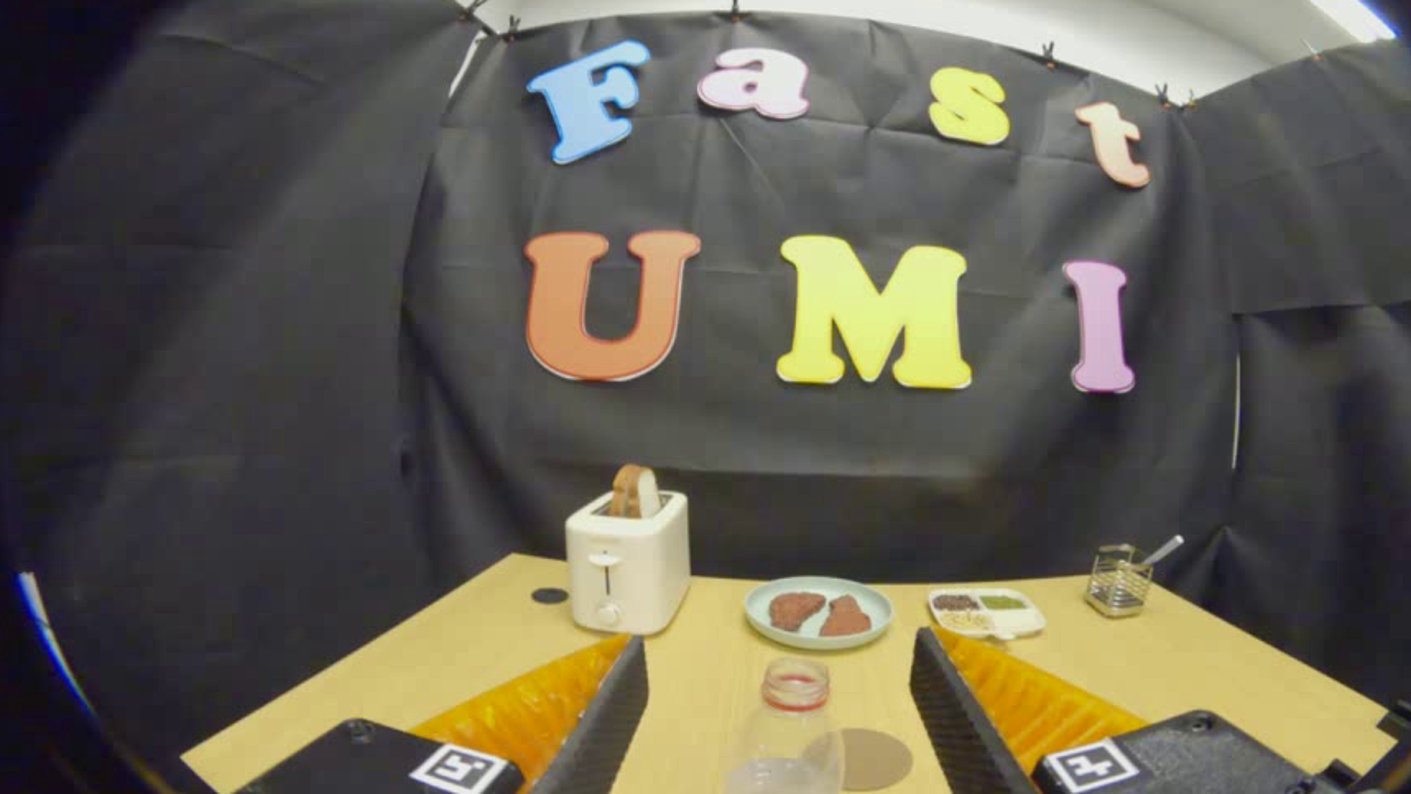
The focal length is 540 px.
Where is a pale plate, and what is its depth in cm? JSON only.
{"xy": [828, 586], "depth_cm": 77.9}
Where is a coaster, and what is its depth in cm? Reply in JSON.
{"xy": [878, 758], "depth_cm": 38.3}
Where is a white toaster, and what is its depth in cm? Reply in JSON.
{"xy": [630, 553], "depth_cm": 60.5}
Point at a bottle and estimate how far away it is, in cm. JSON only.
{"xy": [791, 750], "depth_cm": 21.8}
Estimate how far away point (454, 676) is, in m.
0.454
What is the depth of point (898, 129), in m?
0.914
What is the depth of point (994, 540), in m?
0.919
